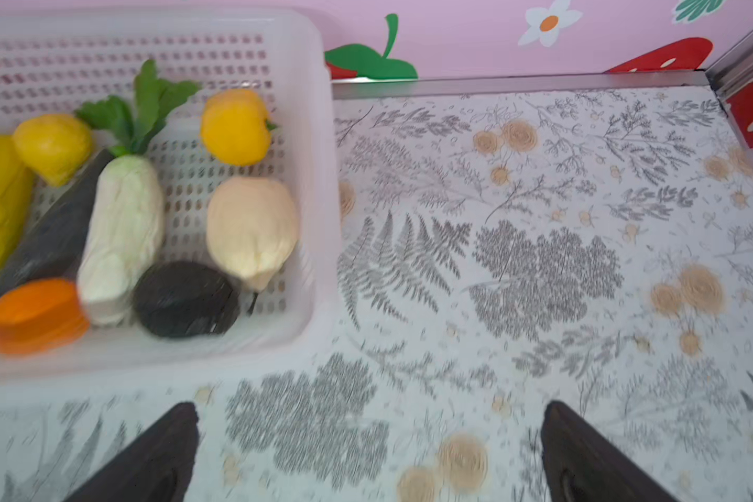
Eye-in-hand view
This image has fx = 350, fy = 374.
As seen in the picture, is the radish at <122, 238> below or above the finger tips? Above.
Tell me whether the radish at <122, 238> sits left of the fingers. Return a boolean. True
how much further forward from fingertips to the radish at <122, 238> About 186 millimetres.
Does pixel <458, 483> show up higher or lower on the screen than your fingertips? Lower.
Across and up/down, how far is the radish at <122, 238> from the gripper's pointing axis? Left by 193 millimetres; down by 49 millimetres.
